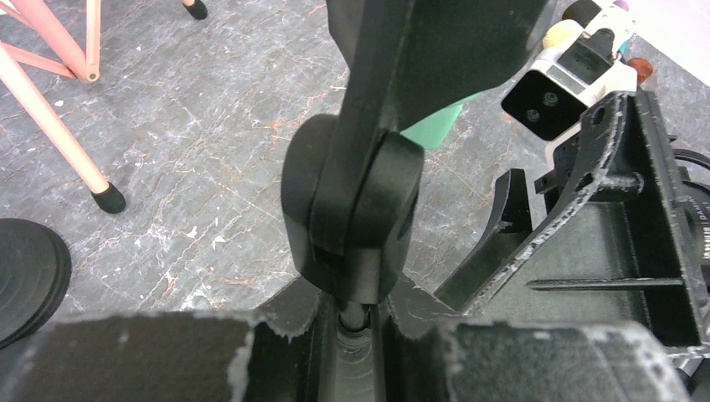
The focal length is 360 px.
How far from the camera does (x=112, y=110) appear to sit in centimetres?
36.2

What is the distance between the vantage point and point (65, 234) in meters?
0.310

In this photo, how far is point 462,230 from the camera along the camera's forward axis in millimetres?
346

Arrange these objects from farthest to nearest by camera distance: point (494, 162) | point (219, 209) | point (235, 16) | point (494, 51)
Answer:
point (235, 16) → point (494, 162) → point (219, 209) → point (494, 51)

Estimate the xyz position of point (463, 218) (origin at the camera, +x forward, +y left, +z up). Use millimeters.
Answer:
(351, -99, -16)

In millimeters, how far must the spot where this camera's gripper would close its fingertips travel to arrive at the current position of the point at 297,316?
76

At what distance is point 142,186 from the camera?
33.4 cm

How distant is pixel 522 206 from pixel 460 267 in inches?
2.18

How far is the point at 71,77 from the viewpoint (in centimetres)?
33.8

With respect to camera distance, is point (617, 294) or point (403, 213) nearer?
point (403, 213)

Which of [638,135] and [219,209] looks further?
[219,209]

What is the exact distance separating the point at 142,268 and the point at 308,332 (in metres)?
0.302

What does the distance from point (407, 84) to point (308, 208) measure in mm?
29

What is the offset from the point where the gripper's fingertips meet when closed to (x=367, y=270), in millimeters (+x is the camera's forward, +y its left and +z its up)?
(-76, -3, 5)

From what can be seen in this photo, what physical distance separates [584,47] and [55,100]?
1.510 feet

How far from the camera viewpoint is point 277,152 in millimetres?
360

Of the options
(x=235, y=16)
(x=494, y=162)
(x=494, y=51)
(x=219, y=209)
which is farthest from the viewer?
(x=235, y=16)

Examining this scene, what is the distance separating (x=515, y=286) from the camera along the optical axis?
130 mm

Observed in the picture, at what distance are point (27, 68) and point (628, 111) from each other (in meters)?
0.518

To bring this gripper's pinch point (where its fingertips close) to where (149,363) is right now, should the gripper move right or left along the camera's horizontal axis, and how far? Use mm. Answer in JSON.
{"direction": "left", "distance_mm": 17}

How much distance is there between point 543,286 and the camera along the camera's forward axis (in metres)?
0.129

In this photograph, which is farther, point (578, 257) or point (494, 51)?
point (578, 257)

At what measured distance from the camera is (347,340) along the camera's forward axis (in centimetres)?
10.6

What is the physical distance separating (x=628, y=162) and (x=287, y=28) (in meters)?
0.395

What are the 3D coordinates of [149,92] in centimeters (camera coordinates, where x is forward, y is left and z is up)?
(37.5, 22.1, 11.5)

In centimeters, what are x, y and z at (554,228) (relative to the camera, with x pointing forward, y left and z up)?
(13.5, -7.3, -1.0)

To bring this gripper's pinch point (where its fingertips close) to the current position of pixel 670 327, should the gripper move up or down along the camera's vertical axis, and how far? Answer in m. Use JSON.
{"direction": "down", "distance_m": 0.024}
